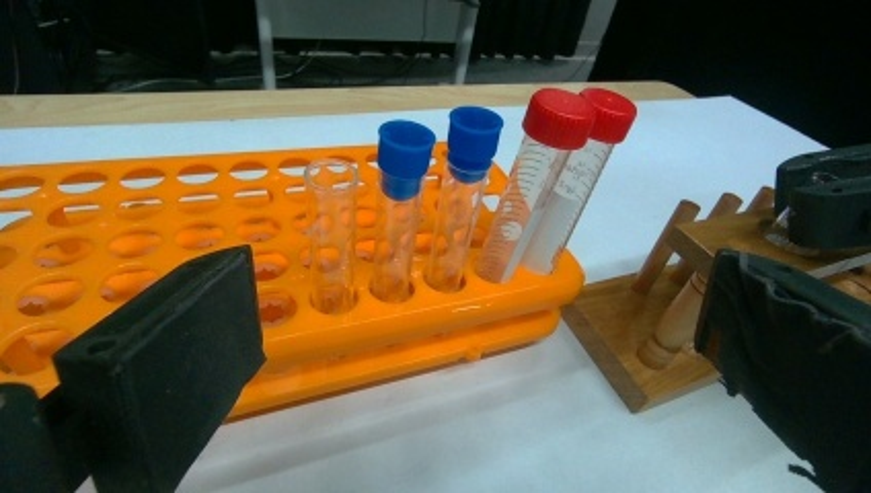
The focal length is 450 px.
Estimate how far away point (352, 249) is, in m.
0.143
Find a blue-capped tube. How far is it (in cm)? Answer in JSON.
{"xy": [475, 124], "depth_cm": 13.5}
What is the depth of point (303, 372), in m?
0.167
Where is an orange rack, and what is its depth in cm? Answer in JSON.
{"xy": [107, 220], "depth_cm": 17.6}
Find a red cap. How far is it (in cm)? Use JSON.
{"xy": [561, 114], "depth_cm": 13.1}
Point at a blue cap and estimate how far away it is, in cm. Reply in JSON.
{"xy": [407, 138], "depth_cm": 12.8}
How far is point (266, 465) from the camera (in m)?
0.162
